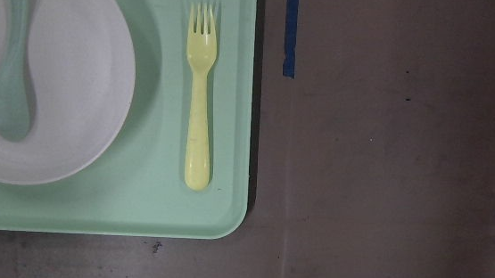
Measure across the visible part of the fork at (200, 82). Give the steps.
Actual size ≈ 16.0 cm
Edges: (199, 190), (202, 4)
Size in the image = √((202 - 199)² + (190 - 4)²) = 186 px
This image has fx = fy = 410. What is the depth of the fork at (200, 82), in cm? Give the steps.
Depth = focal length · actual size / size in the image = 410 · 16.0 / 186 = 35.3 cm
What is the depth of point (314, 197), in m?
0.38
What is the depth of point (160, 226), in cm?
38.4
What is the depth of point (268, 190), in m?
0.38
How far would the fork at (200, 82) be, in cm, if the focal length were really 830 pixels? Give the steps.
Depth = focal length · actual size / size in the image = 830 · 16.0 / 186 = 71.4 cm
